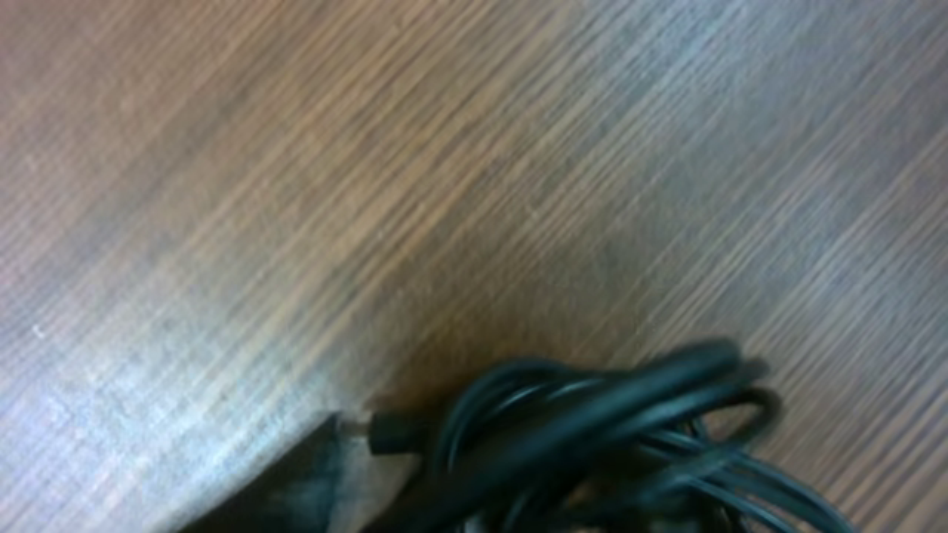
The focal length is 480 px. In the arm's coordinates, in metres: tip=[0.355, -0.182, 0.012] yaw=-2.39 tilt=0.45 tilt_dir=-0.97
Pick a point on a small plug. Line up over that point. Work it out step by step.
Small plug: at (388, 434)
Going straight down, the gripper lands at: (467, 422)
Gap right in the picture: about -0.018 m
Gap up in the picture: about -0.006 m
Picture right, in the arm's axes = (cos(yaw), sin(yaw)) = (cos(-2.39), sin(-2.39)) = (-0.731, -0.683)
Picture up, in the arm's axes = (-sin(yaw), cos(yaw)) = (0.683, -0.731)
Move = gap right * picture right + gap up * picture up = -0.018 * (-0.731, -0.683) + (-0.006) * (0.683, -0.731) = (0.009, 0.017) m
New position = tip + move = (0.355, -0.182) + (0.009, 0.017) = (0.364, -0.165) m
Distance to move = sqrt(0.009^2 + 0.017^2) = 0.019 m
Lined up before moving (within 0.02 m)? 0.019 < 0.02, so yes
